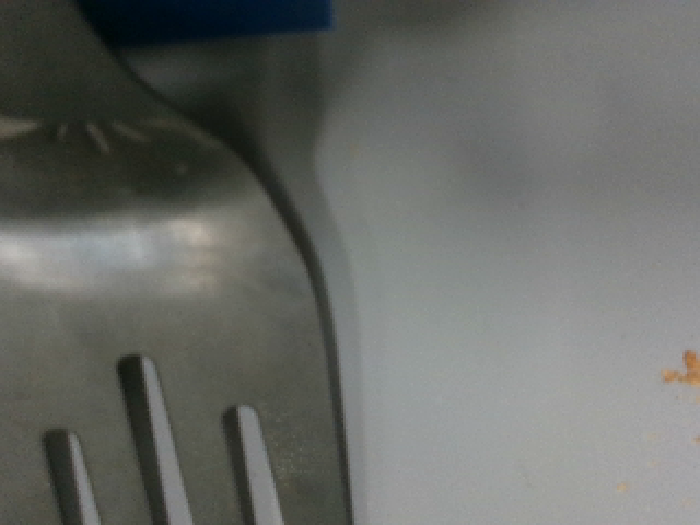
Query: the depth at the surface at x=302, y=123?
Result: 74 mm
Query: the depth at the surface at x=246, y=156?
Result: 74 mm
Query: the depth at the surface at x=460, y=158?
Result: 76 mm
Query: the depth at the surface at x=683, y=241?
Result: 80 mm
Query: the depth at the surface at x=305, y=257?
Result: 76 mm
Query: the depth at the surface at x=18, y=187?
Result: 71 mm
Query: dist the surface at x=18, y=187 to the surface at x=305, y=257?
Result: 31 mm
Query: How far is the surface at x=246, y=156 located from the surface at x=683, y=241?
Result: 52 mm
